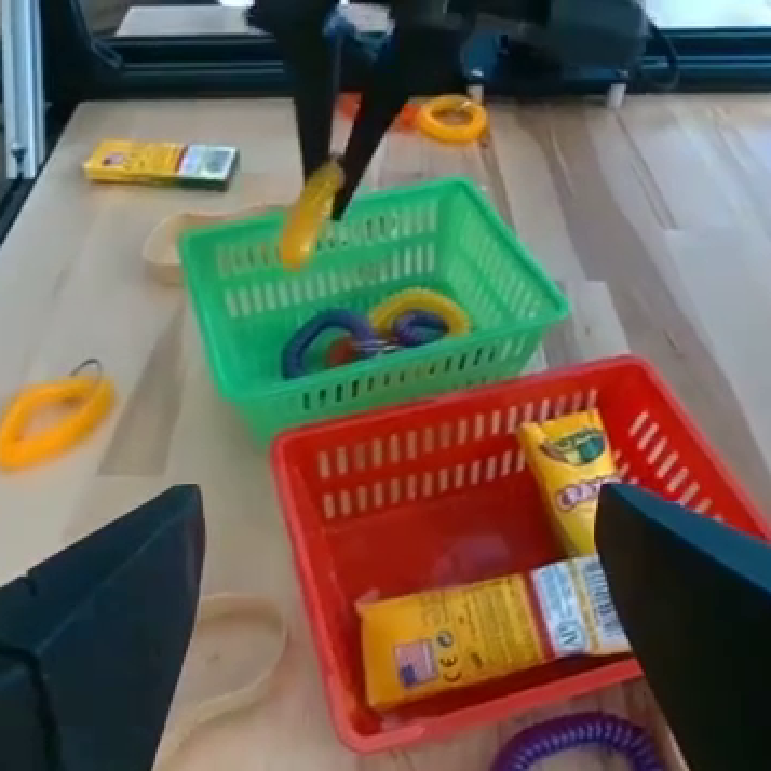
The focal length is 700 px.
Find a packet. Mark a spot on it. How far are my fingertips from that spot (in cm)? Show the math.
Where the fingertips would meet: at (416, 507), depth ~ 10.9 cm
Packet: at (456, 636), depth ~ 23.5 cm
Forward = object depth - fingertip depth = 23.5 - 10.9 = 12.6 cm
Right of the fingertips ~ 2.6 cm
Down from the fingertips ~ 6.5 cm
Total distance = sqrt(forward**2 + right**2 + down**2) = sqrt(12.6**2 + 2.6**2 + 6.5**2) = 14.4 cm
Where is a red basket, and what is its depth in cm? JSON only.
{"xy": [413, 510], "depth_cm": 29.5}
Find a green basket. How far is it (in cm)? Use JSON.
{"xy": [417, 236], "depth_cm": 37.4}
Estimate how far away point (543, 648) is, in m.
0.226
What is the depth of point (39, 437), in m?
0.320
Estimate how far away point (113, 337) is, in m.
0.371
